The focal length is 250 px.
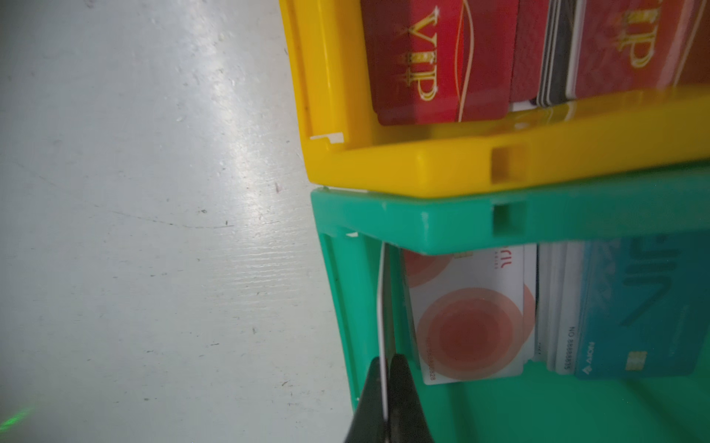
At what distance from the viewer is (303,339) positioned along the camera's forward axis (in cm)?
15.4

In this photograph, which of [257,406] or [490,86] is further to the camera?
[257,406]

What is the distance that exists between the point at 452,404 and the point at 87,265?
22.7cm

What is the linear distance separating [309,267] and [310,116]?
80 millimetres

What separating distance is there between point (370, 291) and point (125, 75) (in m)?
0.16

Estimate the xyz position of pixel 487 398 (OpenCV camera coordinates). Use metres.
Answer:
(0.056, 0.081, 0.129)

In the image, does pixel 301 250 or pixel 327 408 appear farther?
pixel 327 408

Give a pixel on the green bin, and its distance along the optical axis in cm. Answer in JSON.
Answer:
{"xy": [423, 226], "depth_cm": 5.2}

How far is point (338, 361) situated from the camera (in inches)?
6.17

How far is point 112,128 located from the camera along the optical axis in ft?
0.42

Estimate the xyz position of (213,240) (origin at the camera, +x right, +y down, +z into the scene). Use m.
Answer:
(-0.094, 0.004, 0.141)

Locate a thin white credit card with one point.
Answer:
[382,307]

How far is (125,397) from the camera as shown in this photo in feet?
0.58

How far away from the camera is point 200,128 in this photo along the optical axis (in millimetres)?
126

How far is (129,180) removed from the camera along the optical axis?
0.446 feet

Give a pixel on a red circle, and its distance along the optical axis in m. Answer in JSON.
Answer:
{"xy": [468, 322], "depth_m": 0.126}

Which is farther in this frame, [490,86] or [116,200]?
[116,200]

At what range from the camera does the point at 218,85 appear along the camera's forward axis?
0.12m

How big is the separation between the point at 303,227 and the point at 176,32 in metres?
0.10

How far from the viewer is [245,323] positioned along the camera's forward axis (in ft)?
0.51
